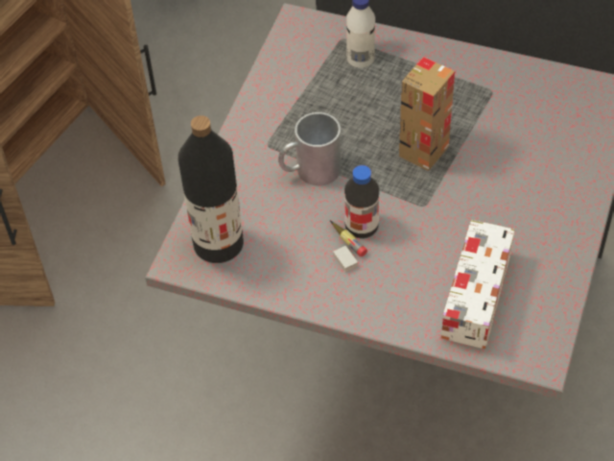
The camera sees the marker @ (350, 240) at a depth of 2.18 meters.
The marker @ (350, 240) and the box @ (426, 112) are 0.25 meters apart.
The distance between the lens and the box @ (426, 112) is 2.17 meters.
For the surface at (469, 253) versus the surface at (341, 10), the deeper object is the surface at (341, 10).
